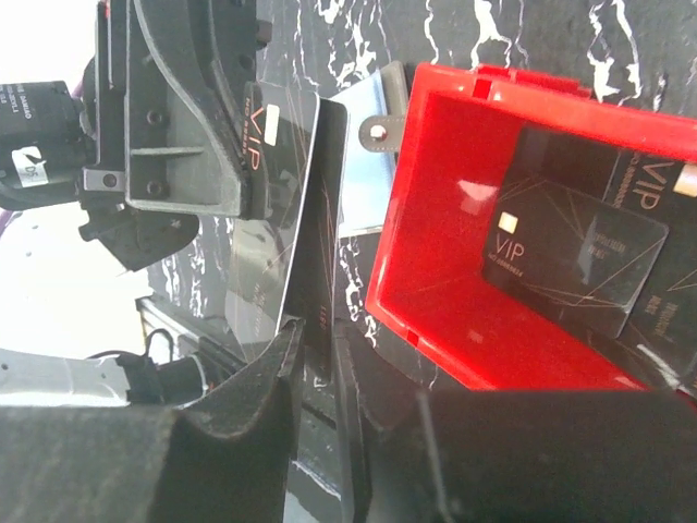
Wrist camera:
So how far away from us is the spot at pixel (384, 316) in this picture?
9.1 inches
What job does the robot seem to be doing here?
It seems to be picking up black VIP cards and putting them in a red container.
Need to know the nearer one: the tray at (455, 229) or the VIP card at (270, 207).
the VIP card
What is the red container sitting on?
It is sitting on a black surface with a white marble-like pattern.
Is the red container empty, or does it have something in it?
It has something in it
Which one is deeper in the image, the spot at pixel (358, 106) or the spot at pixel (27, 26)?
the spot at pixel (27, 26)
